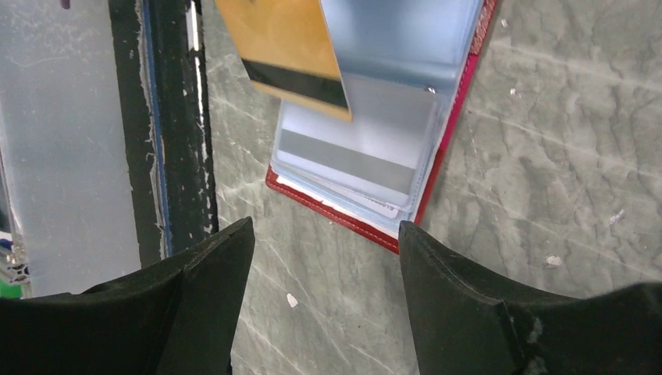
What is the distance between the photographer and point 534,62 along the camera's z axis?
139 mm

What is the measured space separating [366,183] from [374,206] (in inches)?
0.50

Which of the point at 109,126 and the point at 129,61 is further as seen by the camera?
the point at 109,126

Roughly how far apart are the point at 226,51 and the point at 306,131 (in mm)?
99

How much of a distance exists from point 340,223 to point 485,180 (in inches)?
3.19

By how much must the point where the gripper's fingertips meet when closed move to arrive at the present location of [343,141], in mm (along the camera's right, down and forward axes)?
(9, -42, 30)

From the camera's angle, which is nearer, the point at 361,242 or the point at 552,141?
the point at 552,141

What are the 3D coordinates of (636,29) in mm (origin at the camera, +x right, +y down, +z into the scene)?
(108, -56, 121)

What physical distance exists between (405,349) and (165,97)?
0.263 meters

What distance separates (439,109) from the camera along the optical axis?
15.3cm

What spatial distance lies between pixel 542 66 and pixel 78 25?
1.382 feet

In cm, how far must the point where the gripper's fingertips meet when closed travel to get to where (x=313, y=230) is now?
6.8

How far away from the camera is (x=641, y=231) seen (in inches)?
5.03

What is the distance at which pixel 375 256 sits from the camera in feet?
0.635

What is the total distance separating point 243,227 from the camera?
133 millimetres

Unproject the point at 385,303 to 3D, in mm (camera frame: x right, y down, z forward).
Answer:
(28, 68, 194)

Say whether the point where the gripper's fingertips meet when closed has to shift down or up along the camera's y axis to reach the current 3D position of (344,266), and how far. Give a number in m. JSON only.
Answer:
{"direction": "down", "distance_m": 0.030}

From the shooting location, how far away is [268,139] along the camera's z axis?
0.741 feet

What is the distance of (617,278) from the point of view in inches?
5.27

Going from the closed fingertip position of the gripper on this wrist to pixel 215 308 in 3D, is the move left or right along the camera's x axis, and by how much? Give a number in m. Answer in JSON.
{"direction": "left", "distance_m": 0.032}

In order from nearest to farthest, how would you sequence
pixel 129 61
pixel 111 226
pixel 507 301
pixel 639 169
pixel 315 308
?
pixel 507 301, pixel 639 169, pixel 315 308, pixel 129 61, pixel 111 226

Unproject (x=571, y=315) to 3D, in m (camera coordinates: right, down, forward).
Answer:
(0.030, 0.016, 0.043)

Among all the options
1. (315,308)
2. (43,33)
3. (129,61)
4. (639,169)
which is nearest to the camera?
(639,169)

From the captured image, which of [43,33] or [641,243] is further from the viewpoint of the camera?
[43,33]

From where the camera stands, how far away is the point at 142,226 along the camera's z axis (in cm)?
32.5

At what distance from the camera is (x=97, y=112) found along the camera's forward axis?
1.131ft

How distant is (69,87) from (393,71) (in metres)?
0.393
